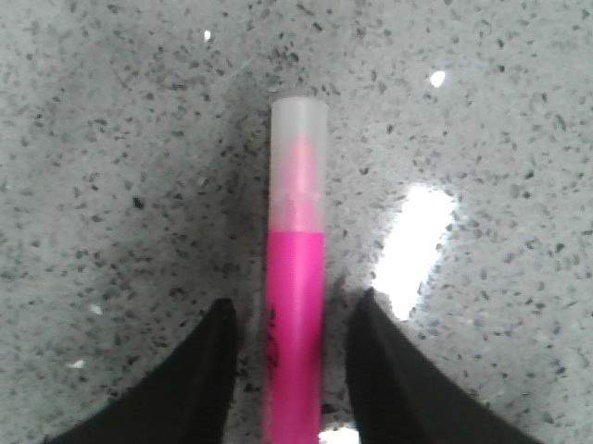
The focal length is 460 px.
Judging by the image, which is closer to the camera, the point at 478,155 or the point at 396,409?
the point at 396,409

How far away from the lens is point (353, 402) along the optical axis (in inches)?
4.40

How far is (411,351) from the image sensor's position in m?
0.089

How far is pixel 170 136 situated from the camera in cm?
13.0

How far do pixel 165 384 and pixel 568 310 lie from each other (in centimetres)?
11.0

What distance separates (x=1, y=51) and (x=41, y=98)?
0.018 meters

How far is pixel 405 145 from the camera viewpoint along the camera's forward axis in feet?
0.426

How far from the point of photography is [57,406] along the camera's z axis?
128mm

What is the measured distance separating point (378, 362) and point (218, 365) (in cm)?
3.1

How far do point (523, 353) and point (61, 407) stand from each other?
0.129 m

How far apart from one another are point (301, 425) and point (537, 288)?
0.074m

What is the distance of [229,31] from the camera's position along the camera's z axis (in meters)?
0.131

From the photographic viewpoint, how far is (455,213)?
0.423ft

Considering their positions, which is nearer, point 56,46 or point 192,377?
point 192,377

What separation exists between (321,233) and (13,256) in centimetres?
8.7

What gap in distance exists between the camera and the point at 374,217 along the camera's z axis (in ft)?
0.424

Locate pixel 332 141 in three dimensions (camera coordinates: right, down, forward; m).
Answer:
(0.010, -0.018, 0.130)

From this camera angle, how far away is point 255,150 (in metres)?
0.130

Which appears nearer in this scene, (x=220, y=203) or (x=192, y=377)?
(x=192, y=377)

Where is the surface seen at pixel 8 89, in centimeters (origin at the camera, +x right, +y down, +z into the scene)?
(-8.2, -3.3, 13.1)

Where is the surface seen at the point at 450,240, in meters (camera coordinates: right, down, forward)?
(0.043, 0.010, 0.129)
